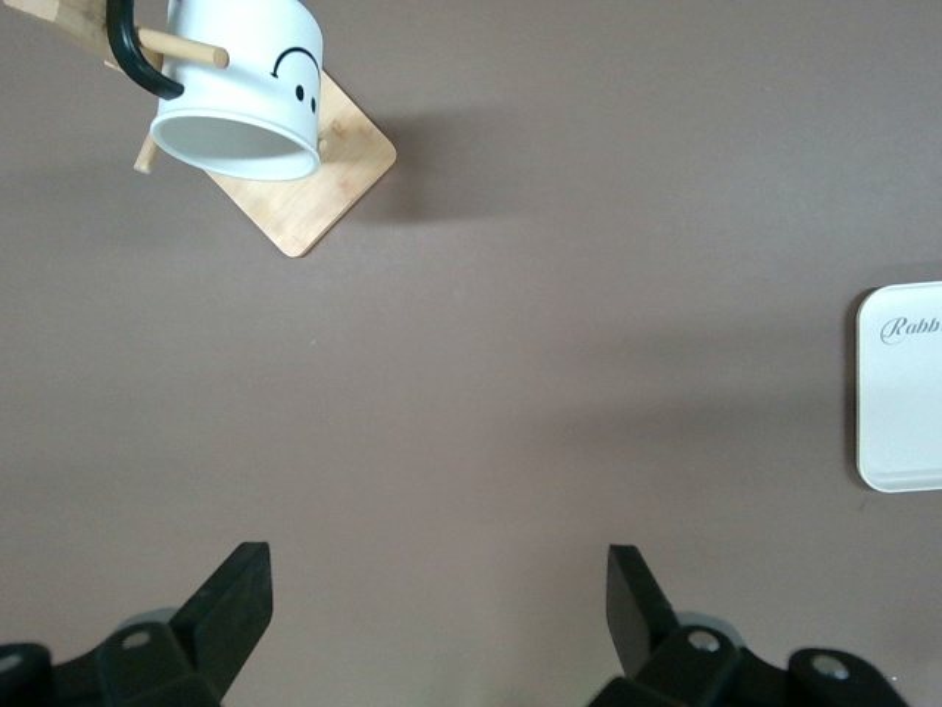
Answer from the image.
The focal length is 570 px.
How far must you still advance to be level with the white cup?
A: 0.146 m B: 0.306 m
A

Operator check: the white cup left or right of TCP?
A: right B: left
B

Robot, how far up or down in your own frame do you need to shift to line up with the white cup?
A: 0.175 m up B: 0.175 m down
A

